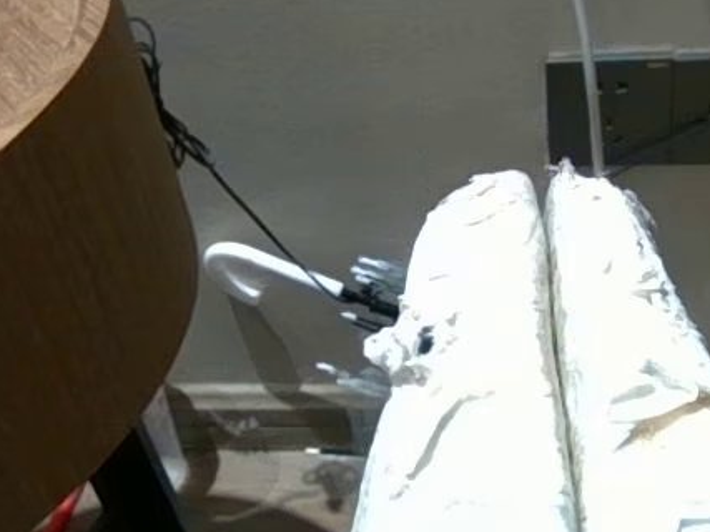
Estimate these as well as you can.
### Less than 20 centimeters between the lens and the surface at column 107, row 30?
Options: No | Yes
No

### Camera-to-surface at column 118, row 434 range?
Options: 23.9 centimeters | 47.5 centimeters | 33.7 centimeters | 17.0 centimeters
47.5 centimeters

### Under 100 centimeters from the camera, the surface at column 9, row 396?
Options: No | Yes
Yes

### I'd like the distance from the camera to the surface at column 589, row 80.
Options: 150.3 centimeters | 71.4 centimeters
71.4 centimeters

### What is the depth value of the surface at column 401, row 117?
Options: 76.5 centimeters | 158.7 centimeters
76.5 centimeters

